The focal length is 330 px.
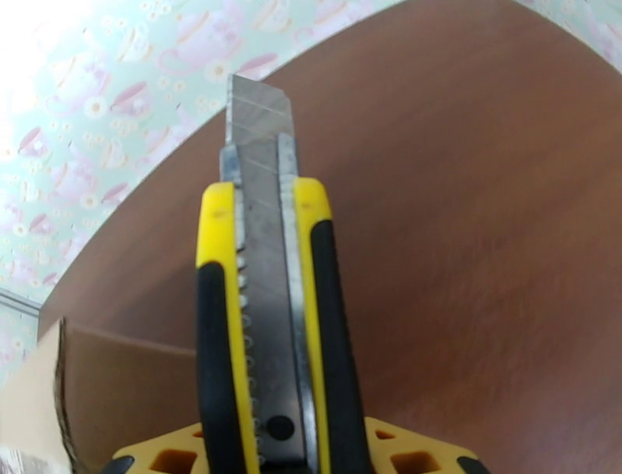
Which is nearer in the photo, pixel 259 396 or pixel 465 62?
pixel 259 396

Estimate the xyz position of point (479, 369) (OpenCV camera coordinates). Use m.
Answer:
(0.096, 0.072, 0.155)

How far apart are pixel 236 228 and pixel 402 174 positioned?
0.617 ft

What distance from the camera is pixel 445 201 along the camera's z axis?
0.208 metres

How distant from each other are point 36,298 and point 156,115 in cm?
60.9

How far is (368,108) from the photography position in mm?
278

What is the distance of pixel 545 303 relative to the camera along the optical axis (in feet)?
0.488

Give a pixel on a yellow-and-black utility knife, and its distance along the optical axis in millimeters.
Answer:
(265,313), 67 millimeters

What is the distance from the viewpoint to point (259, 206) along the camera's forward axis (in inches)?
2.93

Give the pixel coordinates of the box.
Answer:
(117,389)

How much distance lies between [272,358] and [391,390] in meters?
0.140

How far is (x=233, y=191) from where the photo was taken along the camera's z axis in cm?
7.3

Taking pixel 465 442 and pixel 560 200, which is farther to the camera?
pixel 560 200

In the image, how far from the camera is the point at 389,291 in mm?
202

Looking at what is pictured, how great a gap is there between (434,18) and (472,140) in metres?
0.209

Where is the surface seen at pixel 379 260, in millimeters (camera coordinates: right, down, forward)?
(45, 15, 214)

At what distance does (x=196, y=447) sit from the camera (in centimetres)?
6.3

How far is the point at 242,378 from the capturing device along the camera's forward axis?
0.182 ft

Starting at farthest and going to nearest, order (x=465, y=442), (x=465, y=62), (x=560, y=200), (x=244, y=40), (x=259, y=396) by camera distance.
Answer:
(x=244, y=40)
(x=465, y=62)
(x=560, y=200)
(x=465, y=442)
(x=259, y=396)
